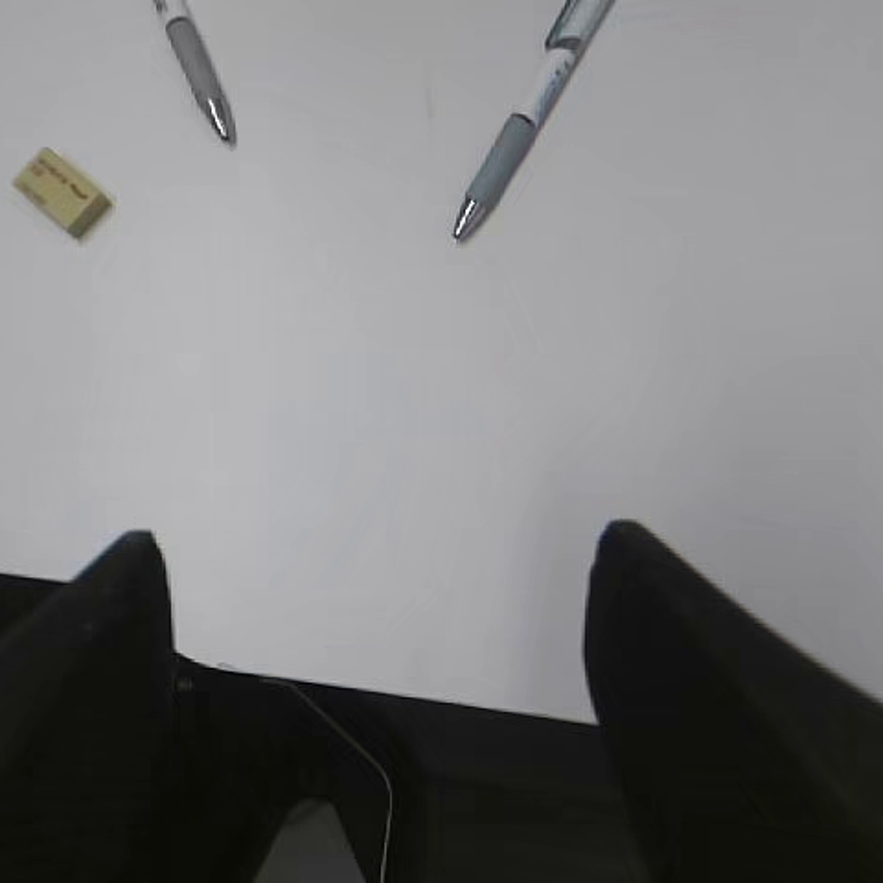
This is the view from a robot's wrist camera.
how much further forward from fingertips to the eraser at [52, 183]
Reply in plain English.
Looks like 27.3 cm.
how far is the pen at [493, 173] off the gripper centerline, left or right? Reply in plain English.
From here, 4.9 cm right.
Give me the in-plane correction for aiming the gripper at the eraser at [52, 183]. Reply in plain English.
I'd say 12.7 cm left and 0.4 cm up.
